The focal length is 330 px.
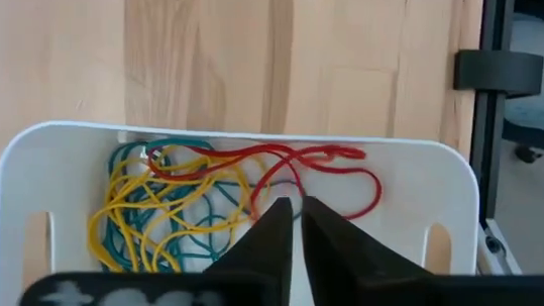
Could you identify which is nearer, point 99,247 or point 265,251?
point 265,251

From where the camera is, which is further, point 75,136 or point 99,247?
point 99,247

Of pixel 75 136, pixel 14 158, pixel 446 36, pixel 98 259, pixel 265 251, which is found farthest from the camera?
pixel 446 36

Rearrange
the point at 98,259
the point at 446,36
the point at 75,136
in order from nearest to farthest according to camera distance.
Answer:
1. the point at 75,136
2. the point at 98,259
3. the point at 446,36

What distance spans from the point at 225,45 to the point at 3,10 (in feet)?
0.452

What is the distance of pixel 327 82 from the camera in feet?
0.702

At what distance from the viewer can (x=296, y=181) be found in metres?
0.213

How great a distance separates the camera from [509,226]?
22.8 centimetres

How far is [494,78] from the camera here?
8.32 inches

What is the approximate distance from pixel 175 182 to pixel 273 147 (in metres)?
0.065

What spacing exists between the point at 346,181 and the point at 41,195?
17.1 centimetres

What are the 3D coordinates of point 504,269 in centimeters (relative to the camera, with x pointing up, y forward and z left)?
(-7.4, 20.7, -14.8)

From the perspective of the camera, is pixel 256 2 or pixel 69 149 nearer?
pixel 69 149

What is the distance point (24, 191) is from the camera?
138mm

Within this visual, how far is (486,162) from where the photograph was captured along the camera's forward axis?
0.733 ft

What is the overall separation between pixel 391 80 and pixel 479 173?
0.089 metres

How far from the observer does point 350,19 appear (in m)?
0.213

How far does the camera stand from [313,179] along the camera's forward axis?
21.6 cm

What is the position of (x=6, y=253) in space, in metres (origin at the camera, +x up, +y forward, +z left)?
(-0.041, 0.130, 0.108)

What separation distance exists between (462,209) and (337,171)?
0.283ft

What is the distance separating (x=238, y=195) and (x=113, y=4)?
0.471 feet

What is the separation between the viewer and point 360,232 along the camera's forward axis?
79 millimetres

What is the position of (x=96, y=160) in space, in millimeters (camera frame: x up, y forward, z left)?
(-4, 199, 108)
